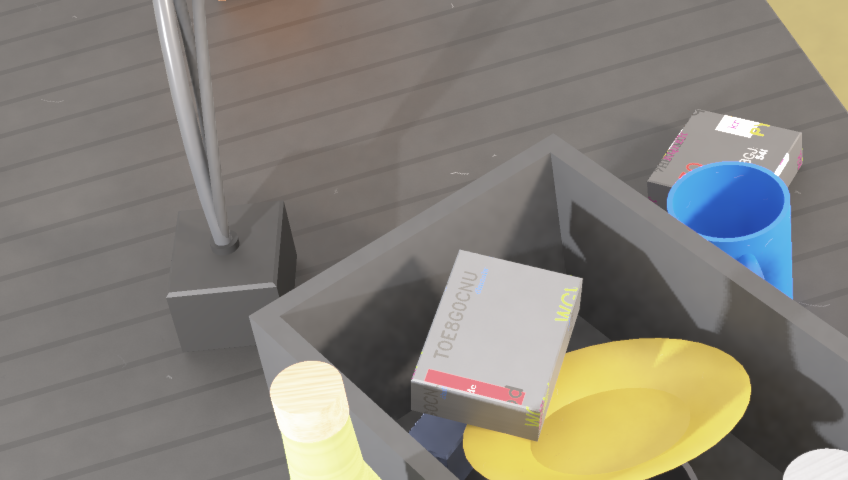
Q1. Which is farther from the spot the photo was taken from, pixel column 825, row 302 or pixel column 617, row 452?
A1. It's pixel column 825, row 302.

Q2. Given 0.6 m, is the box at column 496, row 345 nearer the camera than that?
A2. no

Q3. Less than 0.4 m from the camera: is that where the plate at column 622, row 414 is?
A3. no

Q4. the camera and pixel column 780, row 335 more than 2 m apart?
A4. no

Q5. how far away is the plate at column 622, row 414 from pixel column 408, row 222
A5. Around 0.156 m.

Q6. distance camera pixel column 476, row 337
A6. That's 1.026 m.

